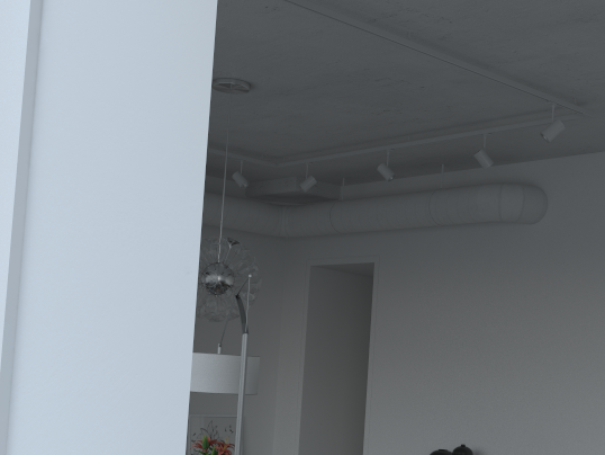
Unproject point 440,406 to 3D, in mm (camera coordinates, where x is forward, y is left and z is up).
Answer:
(8597, -1205, -1560)

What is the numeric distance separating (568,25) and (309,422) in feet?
19.7

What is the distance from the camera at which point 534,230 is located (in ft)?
26.5

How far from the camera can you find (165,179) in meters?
1.86

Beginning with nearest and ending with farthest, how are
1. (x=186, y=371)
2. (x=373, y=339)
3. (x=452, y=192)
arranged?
(x=186, y=371) → (x=452, y=192) → (x=373, y=339)

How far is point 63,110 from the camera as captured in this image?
5.71 feet

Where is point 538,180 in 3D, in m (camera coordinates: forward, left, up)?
(8.14, -1.94, 0.38)

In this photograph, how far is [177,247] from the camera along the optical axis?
6.13ft

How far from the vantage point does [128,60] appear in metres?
1.83

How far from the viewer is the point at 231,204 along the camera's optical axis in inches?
376

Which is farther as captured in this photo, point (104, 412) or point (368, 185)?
point (368, 185)

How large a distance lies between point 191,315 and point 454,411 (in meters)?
6.91

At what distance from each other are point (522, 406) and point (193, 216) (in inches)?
256

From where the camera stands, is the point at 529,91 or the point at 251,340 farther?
the point at 251,340

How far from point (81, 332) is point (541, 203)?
21.9 ft

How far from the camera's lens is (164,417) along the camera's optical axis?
1.82 metres

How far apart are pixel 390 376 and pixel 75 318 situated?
758cm

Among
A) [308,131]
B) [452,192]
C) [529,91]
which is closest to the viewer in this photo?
[529,91]

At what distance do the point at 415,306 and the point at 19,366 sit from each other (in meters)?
7.51

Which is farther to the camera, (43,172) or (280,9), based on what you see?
(280,9)

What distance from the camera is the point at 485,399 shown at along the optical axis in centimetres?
823

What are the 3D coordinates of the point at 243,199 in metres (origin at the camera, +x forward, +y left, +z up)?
(9.71, 0.56, 0.26)

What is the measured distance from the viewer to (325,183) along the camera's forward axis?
9.89 m
